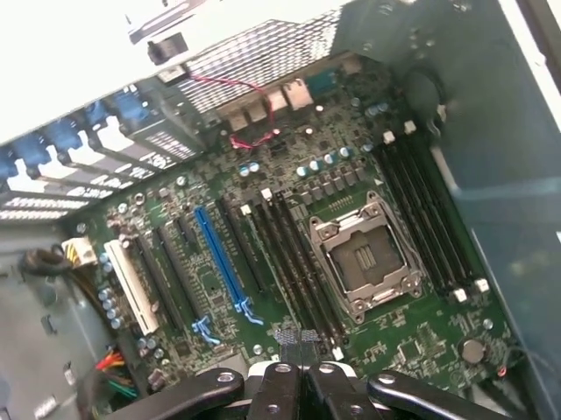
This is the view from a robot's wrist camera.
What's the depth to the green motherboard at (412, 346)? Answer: Approx. 30.7 cm
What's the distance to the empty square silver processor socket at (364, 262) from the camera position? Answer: Approx. 30.7 cm
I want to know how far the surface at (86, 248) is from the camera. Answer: Approx. 30.3 cm
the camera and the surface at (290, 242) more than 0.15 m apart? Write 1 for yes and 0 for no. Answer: 1
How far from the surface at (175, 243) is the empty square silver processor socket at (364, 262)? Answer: Approx. 17.0 cm
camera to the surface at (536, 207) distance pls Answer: Approx. 21.1 cm
